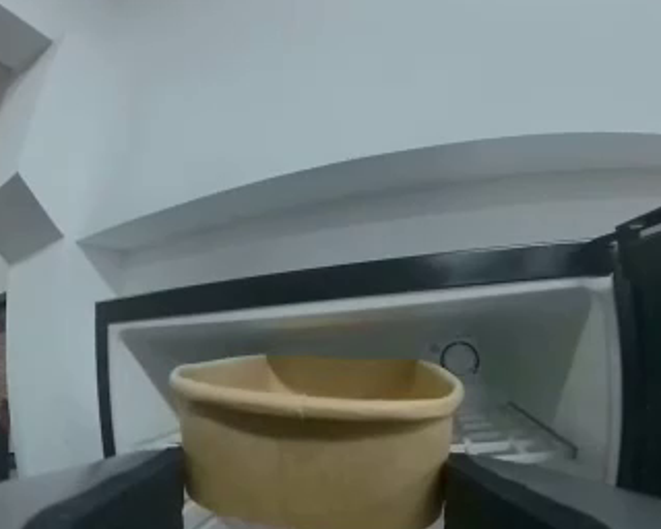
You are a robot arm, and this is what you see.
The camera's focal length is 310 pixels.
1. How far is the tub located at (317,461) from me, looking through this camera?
66 millimeters
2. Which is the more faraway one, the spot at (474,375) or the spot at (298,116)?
The spot at (298,116)
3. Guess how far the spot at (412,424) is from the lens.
67 millimeters
